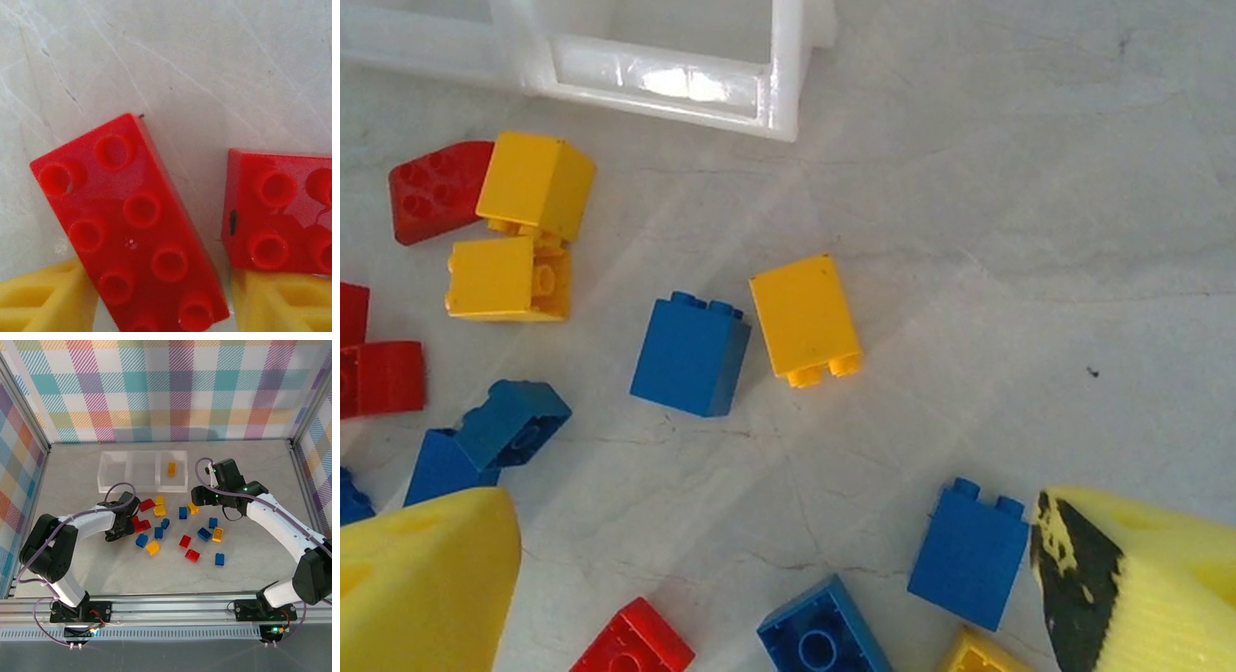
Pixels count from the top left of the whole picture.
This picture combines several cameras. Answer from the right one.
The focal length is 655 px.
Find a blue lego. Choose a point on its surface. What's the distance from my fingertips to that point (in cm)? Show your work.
Where the fingertips would meet: pixel (772, 522), depth ~ 9.3 cm
Blue lego: pixel (971, 539), depth ~ 22.6 cm
Ahead = object depth - fingertip depth = 22.6 - 9.3 = 13.3 cm
Right of the fingertips ~ 7.1 cm
Down from the fingertips ~ 5.7 cm
Straight-line distance = sqrt(ahead**2 + right**2 + down**2) = sqrt(13.3**2 + 7.1**2 + 5.7**2) = 16.1 cm
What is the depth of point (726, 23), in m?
0.300
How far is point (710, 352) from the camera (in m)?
0.243
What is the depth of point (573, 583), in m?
0.270
